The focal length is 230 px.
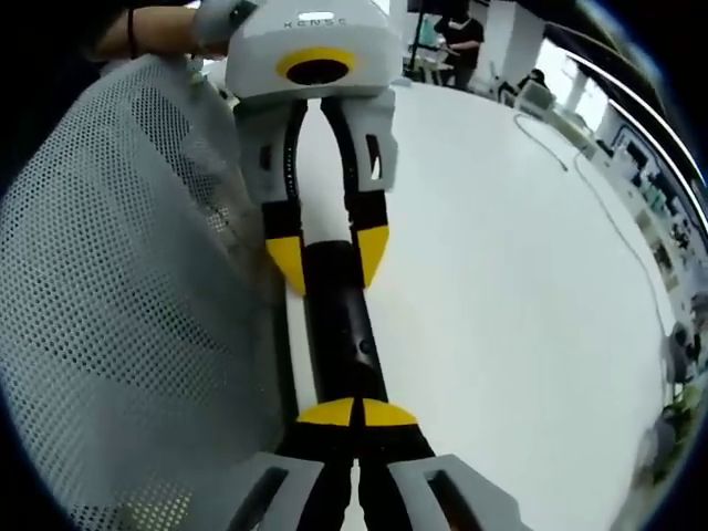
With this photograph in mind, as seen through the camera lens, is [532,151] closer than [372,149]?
No

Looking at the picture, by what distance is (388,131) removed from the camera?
11.2 cm

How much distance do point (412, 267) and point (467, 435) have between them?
0.451ft

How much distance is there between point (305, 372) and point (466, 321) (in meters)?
0.123

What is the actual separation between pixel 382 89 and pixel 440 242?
14.2cm

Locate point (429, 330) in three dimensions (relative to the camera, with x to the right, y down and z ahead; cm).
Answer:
(5.5, 3.3, 16.1)

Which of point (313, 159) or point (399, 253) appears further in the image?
point (313, 159)

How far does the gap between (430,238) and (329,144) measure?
19.4 centimetres

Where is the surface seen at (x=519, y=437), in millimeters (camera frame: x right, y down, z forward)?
(129, 119, 119)

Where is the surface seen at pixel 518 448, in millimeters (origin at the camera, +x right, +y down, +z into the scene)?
(128, 127, 114)

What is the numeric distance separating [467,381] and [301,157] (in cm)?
29.3

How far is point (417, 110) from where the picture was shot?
0.368 m

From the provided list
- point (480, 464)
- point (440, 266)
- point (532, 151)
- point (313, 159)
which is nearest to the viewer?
point (480, 464)

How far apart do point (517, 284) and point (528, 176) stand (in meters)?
0.251

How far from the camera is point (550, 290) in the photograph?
0.181m

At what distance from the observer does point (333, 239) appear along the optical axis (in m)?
0.195

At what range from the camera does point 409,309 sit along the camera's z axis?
16.8 centimetres

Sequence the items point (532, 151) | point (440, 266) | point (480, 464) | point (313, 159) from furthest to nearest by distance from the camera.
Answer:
point (532, 151), point (313, 159), point (440, 266), point (480, 464)

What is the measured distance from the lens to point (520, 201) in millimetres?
242

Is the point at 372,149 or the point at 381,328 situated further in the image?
the point at 381,328

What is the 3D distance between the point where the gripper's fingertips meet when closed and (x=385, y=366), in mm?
23

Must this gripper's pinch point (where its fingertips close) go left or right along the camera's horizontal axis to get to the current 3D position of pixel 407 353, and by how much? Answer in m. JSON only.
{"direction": "right", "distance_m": 0.025}

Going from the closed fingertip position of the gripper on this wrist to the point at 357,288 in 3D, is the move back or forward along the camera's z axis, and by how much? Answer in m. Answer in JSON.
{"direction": "forward", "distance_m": 0.032}

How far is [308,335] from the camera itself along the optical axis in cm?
15.6

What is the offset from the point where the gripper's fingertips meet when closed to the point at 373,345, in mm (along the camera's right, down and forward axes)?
(1, -17, 16)

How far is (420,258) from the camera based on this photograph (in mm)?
190

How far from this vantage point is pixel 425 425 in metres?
0.130
